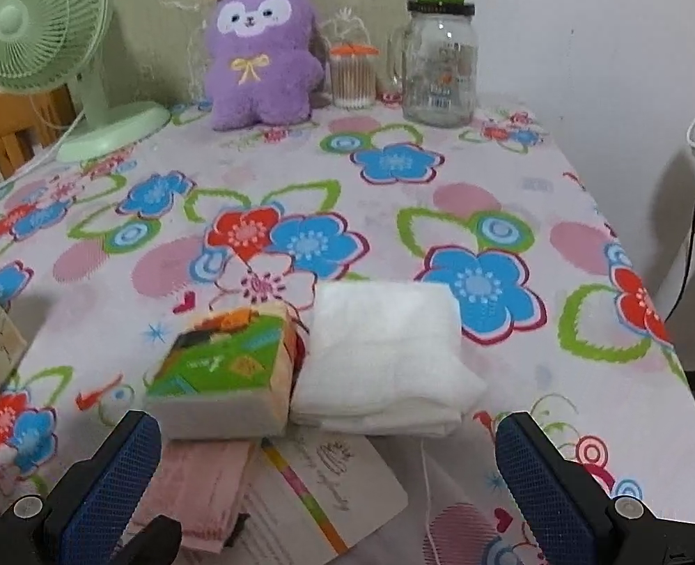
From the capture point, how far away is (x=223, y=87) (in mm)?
437

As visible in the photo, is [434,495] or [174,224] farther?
[174,224]

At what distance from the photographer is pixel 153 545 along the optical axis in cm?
9.7

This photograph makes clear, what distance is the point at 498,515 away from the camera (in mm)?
145

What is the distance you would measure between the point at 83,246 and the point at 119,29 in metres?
0.435

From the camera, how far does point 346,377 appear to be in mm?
171

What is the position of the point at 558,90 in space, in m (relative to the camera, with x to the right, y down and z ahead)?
(0.304, -0.275, 0.517)

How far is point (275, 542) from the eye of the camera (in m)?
0.134

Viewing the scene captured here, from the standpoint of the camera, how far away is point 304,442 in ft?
0.543

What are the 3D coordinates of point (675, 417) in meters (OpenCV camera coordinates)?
(0.172, 0.068, 0.167)

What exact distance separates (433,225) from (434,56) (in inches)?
8.64

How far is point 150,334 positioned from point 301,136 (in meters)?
0.284

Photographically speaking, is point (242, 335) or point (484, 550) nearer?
point (484, 550)

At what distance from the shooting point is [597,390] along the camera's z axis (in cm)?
18.6

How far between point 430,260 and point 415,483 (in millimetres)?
146

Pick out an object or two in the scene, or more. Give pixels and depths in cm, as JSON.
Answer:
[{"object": "pink packet", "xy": [198, 496], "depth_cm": 13.3}, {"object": "folded white cloth", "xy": [386, 360], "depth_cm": 17.3}, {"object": "small toothpick holder", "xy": [353, 74], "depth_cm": 47.1}, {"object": "green desk fan", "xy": [38, 29], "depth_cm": 30.7}, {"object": "green tissue pack", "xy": [224, 375], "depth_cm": 15.2}, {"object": "purple plush toy", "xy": [261, 50], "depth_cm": 42.1}]

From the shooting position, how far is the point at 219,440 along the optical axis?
15.6 cm

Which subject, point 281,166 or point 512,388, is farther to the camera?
point 281,166
